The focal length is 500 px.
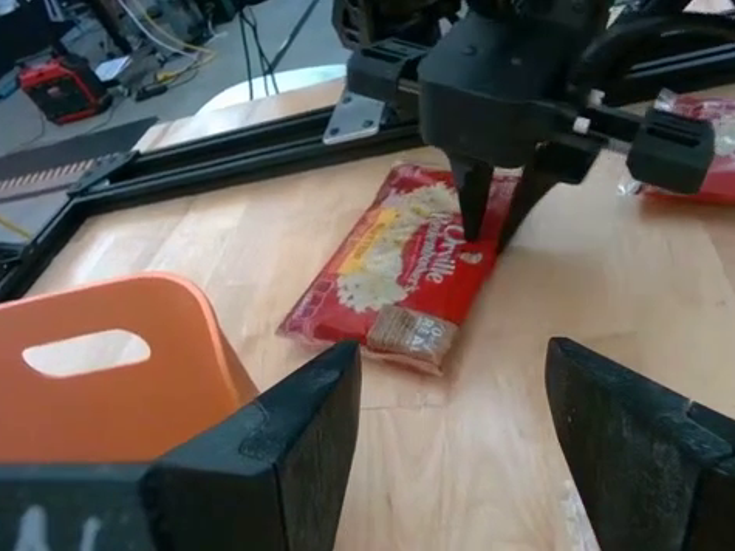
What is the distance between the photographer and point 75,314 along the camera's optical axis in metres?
0.206

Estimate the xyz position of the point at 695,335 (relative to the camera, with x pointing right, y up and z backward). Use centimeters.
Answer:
(14.9, -2.7, -21.3)

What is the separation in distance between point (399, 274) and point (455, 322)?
49 millimetres

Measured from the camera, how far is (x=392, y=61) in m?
0.268

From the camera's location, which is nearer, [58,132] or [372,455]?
[372,455]

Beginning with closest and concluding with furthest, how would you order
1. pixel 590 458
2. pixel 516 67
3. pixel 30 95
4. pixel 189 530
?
pixel 189 530, pixel 590 458, pixel 516 67, pixel 30 95

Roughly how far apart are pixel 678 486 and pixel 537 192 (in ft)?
0.687

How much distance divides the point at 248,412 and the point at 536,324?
204mm

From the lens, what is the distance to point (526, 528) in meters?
0.187

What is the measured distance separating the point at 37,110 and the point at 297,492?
16.936 ft

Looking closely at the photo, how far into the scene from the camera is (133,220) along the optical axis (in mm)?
489

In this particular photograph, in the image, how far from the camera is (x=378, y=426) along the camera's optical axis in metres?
0.243

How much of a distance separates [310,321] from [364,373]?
4.8 centimetres

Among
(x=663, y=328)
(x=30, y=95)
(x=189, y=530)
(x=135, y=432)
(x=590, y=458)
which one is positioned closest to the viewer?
(x=189, y=530)

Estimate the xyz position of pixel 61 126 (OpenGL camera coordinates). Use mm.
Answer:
(-2194, 1077, -3810)

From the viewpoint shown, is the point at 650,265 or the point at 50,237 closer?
the point at 650,265

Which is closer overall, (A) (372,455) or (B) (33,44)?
(A) (372,455)

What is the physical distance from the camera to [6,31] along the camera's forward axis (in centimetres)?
398.9

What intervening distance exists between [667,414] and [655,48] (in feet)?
1.252

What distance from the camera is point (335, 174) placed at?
0.421 m

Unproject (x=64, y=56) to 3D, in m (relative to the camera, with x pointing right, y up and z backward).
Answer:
(-2.053, 1.493, -3.602)

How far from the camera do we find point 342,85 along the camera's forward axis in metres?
0.517

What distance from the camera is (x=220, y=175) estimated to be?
463 mm
